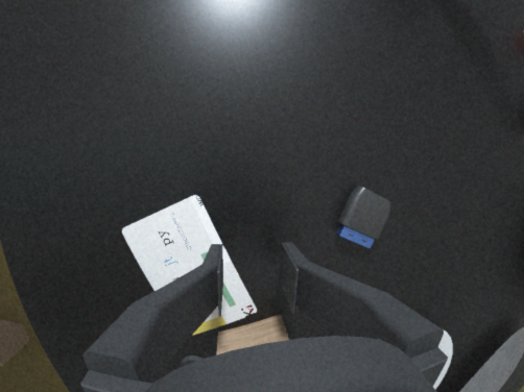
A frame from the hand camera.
In the left-right direction, how far is the card from the fingers in cm? Round it.
Answer: left: 4
If the end effector wanted to touch the spot at column 191, row 108, how should it shift along each of its own axes in cm? Round it.
Answer: left: 3, up: 8, forward: 2
How far must the end effector travel sideways and vertically to aim directly at the plug seen at column 363, row 217 in cm? Round it.
Answer: right: 7, up: 2
Am I, at my fingertips, closer than 41 centimeters to the spot at column 91, row 33? Yes or no?
Answer: yes
Where along the depth axis is the plug seen at column 363, row 217, counting from the camera in cm? Round it.
Answer: 14
